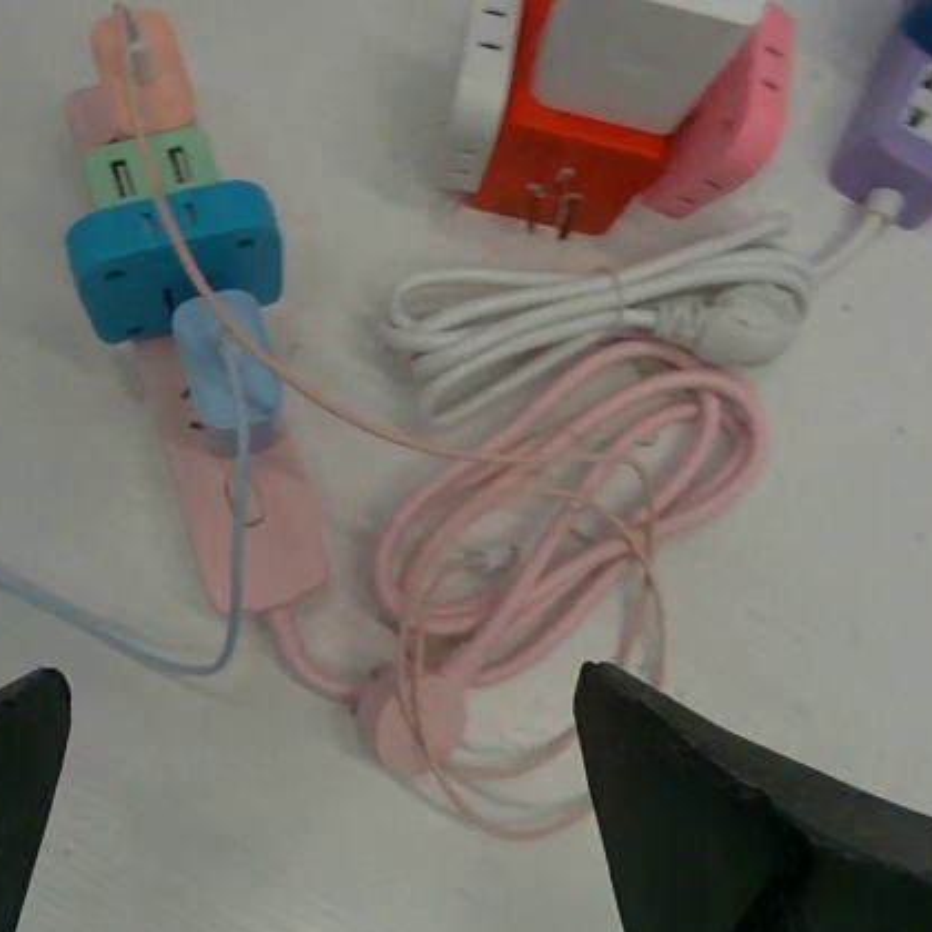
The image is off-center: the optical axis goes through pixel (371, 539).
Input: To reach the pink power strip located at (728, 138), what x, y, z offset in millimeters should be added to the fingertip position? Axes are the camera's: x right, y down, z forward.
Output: (127, -157, 136)
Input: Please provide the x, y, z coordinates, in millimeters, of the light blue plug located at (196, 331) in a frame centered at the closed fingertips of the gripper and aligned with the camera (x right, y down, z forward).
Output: (-45, -87, 112)
